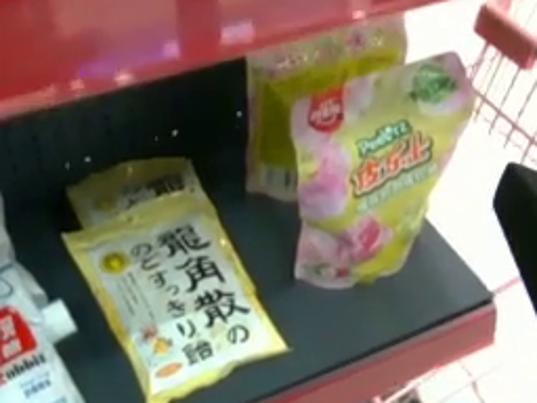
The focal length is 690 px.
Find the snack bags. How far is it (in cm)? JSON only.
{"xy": [175, 309], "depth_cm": 59.4}
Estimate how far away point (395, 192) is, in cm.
58.3
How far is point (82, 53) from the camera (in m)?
0.23
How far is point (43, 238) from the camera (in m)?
0.67
